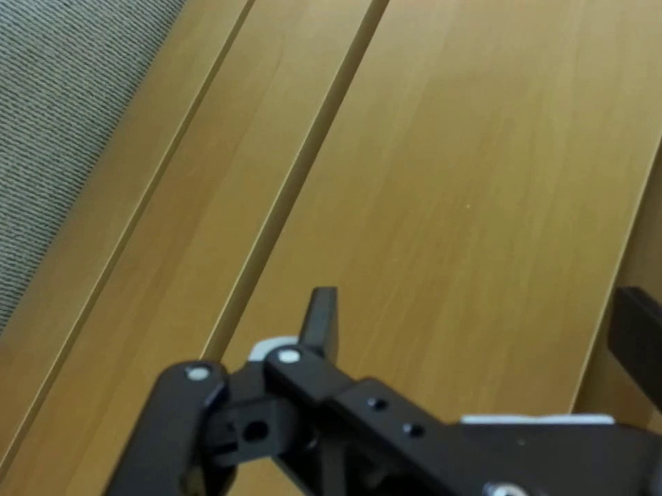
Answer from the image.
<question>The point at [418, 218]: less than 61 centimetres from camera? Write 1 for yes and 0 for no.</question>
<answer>1</answer>
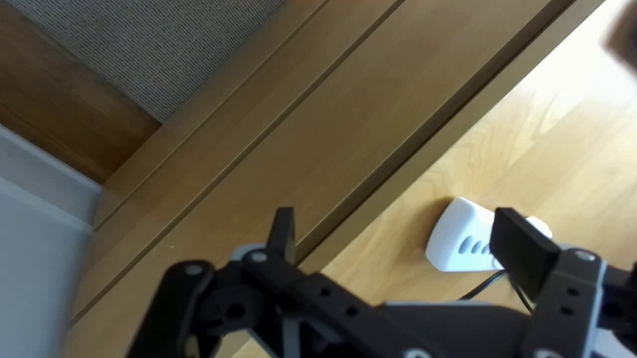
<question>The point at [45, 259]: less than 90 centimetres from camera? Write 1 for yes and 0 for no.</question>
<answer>1</answer>
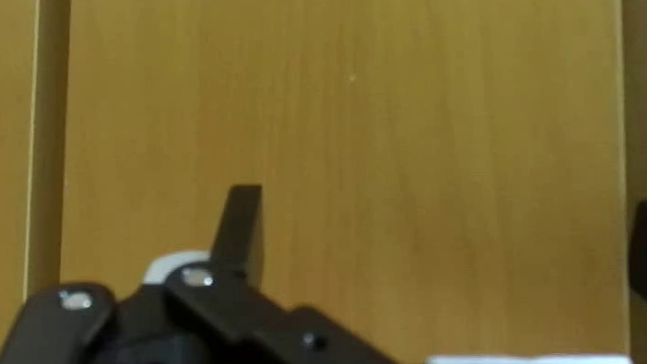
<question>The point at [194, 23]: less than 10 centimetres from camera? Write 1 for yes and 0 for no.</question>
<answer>0</answer>
